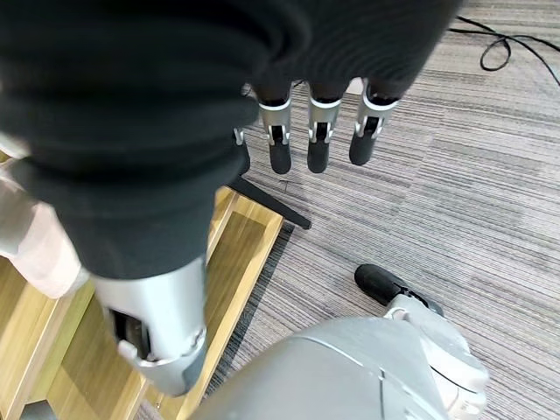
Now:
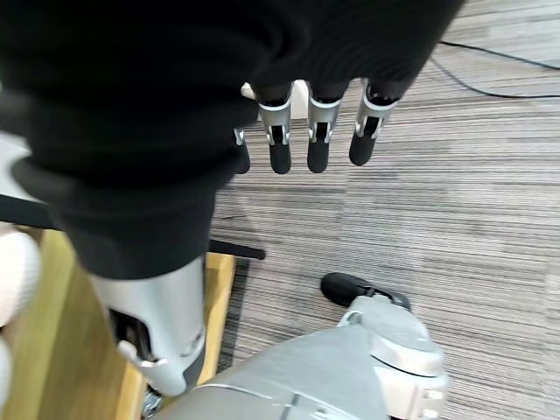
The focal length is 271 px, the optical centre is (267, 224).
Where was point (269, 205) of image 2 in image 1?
[326, 179]
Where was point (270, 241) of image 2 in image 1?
[318, 215]
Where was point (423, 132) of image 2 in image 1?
[518, 147]
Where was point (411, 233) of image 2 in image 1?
[468, 247]
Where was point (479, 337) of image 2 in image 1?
[505, 370]
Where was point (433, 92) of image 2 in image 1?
[542, 107]
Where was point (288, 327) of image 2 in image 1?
[313, 298]
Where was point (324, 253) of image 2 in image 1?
[368, 241]
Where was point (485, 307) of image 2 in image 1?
[521, 343]
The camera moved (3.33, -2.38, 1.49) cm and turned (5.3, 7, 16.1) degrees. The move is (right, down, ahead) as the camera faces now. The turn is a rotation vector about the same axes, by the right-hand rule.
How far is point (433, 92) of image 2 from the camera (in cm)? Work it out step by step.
In image 1: (542, 107)
Lens distortion: too large to triangulate
Depth ≈ 57.9 cm
